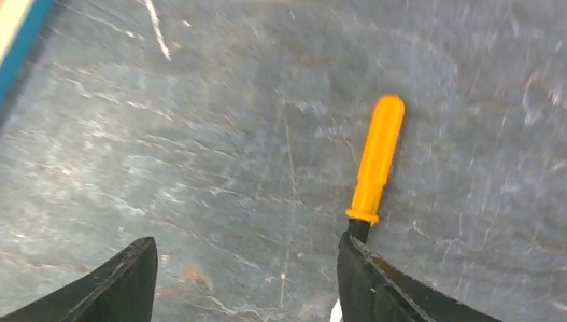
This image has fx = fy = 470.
(1) Depth-wise, the spot at pixel (253, 39) or the spot at pixel (362, 262): which comes first?
Solution: the spot at pixel (362, 262)
(2) In three-dimensional space, how far apart are the spot at pixel (455, 198) and the spot at pixel (179, 295)?
Solution: 17.8 cm
(3) If I'm looking through this camera, how far away is the spot at pixel (141, 36)?
Solution: 28.4 cm
(4) 20 cm: is the spot at pixel (179, 295) farther than that from the camera?
Solution: yes
(5) please estimate depth for the spot at pixel (455, 198)
Solution: 28.6 cm
(6) The spot at pixel (551, 237): less than 50 cm from camera?
Solution: yes
